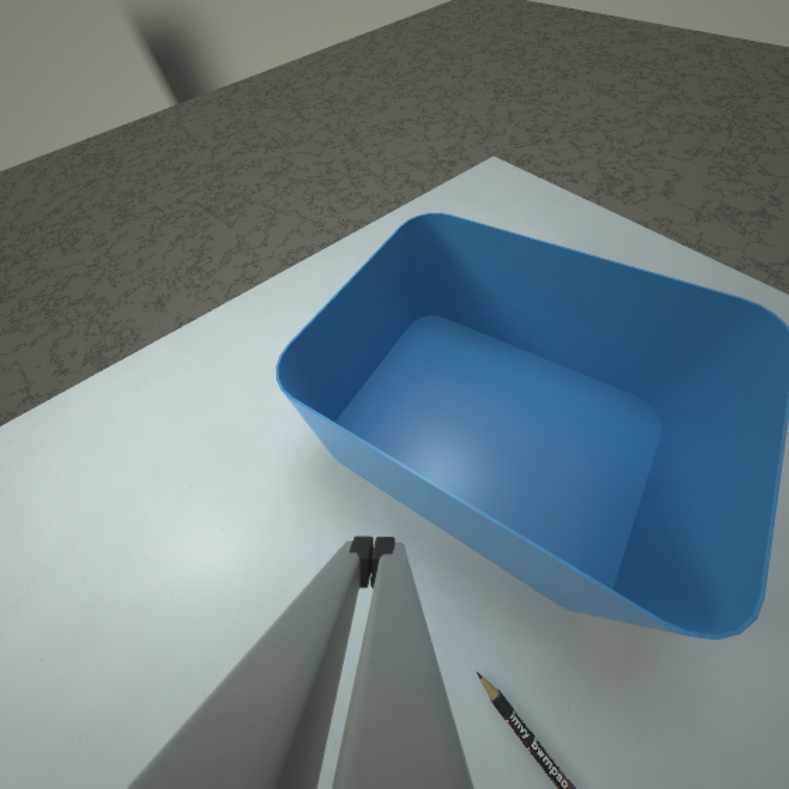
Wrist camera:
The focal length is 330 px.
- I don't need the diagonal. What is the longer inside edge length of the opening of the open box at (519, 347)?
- 302 mm
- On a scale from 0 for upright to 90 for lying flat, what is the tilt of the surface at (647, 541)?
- 0 deg
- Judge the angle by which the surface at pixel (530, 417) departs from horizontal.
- 0 deg
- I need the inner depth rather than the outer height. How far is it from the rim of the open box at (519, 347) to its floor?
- 142 mm
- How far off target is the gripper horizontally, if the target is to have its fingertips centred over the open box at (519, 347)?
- 162 mm
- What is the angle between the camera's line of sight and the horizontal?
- 60 deg
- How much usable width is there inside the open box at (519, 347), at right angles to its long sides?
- 230 mm
